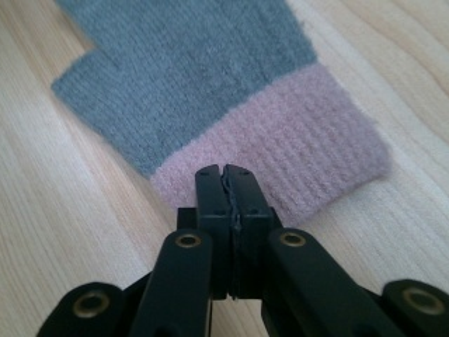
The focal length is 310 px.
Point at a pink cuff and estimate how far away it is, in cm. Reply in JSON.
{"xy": [292, 155], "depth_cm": 11.5}
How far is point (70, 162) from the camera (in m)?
0.134
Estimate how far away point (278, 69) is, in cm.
12.5
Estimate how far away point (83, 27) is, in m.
0.143
